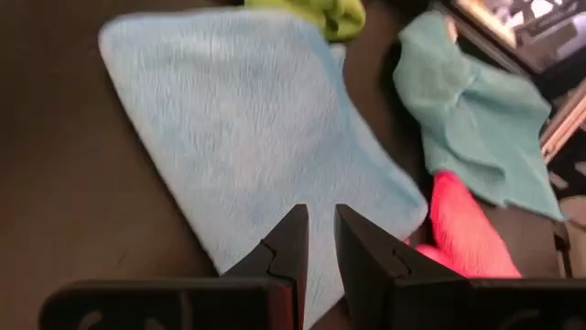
(1) Tell me the distance from the viewpoint to pixel (554, 59). (Unit: mm) Just the number.
Solution: 397
(2) Identify whichever of pixel (502, 106) and pixel (54, 112) lies farther from the camera.
Solution: pixel (502, 106)
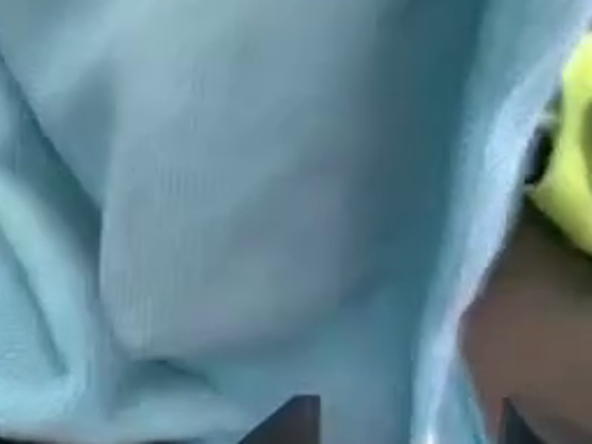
(3) Tell me the distance from the viewpoint to pixel (581, 321). (Unit: mm) Just the number.
Solution: 339
(4) Identify whichever of pixel (586, 377) and pixel (103, 356) lies farther from the camera.
Solution: pixel (586, 377)
